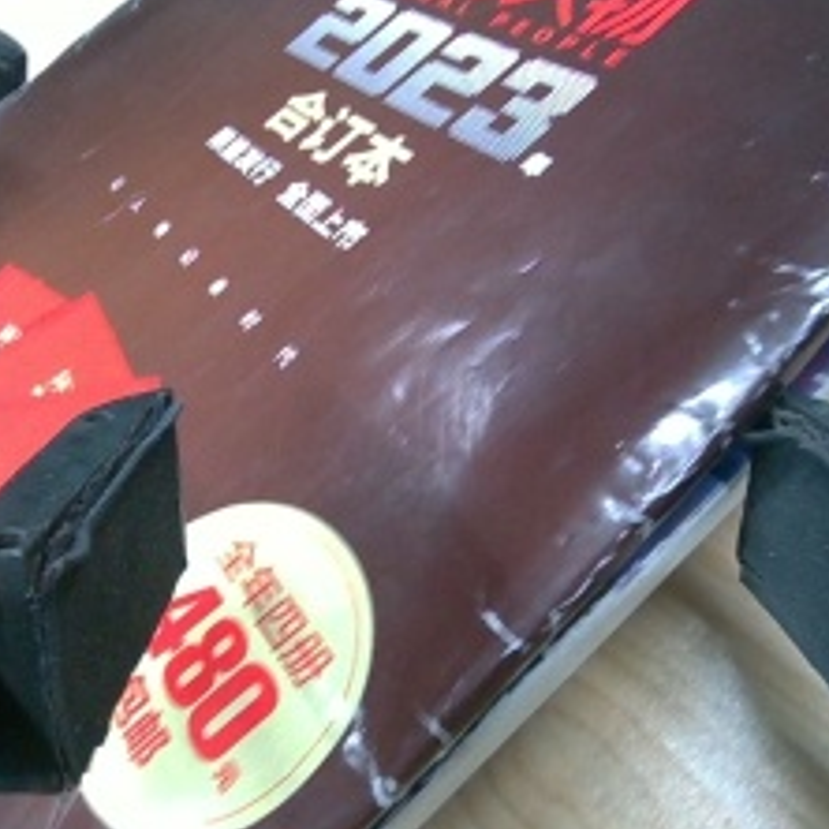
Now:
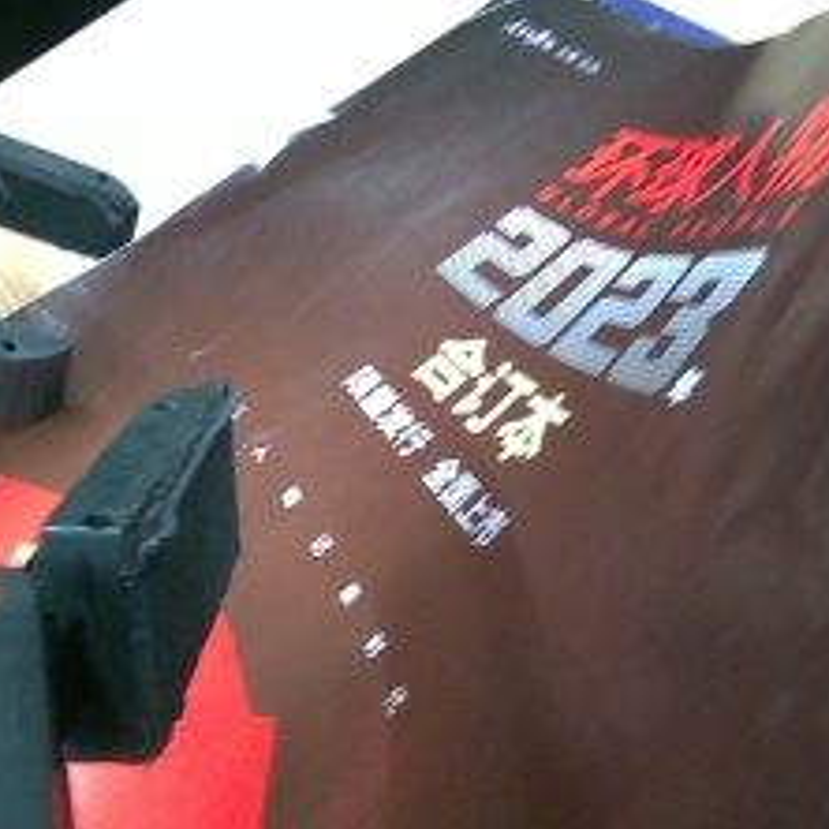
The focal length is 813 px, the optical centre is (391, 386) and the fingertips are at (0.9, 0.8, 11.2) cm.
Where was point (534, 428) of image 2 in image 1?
[379, 161]
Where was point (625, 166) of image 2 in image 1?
out of view
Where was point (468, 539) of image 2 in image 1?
[329, 243]
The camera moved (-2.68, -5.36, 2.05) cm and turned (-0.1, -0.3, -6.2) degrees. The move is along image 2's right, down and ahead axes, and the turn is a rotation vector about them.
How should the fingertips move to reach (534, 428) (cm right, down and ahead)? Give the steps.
In image 1: (379, 161)
Lens distortion: small
Without the rotation = (379, 161) rotated by (0.1, 0.3, 6.2) degrees = (408, 160)
Disparity in y = 160 - 428 = -268 px
Pixels from centre = 160 - 386 = -226 px
Depth = (focal length · move down - pixels from centre · move ahead) / disparity = (813 · (-5.36) - (-226) · 2.05) / (-268) = (-4357.68 - (-463.3)) / (-268) = -3894.38 / (-268) = 14.5 cm
Right of the camera = (x - centre x) · depth / focal length = (534 - 391) · 14.5 / 813 = 2.6 cm
Down from the camera = (y - centre y) · depth / focal length = (428 - 386) · 14.5 / 813 = 0.7 cm
Offset = (right, down, depth) - fingertips = (2.6, 0.7, 14.5) - (0.9, 0.8, 11.2) = (1.7, -0.1, 3.3) cm
Would the fingertips close on that exact spot? no
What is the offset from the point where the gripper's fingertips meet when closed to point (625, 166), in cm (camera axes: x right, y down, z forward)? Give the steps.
In image 1: out of view, so can't triangulate
Depth ≈ 16.3 cm
Right of the camera = (x - centre x) · depth / focal length = (625 - 391) · 16.3 / 813 = 4.7 cm
Down from the camera = (y - centre y) · depth / focal length = (166 - 386) · 16.3 / 813 = -4.4 cm
Offset = (right, down, depth) - fingertips = (4.7, -4.4, 16.3) - (0.9, 0.8, 11.2) = (3.8, -5.2, 5.1) cm
Would the fingertips close on that exact spot? no
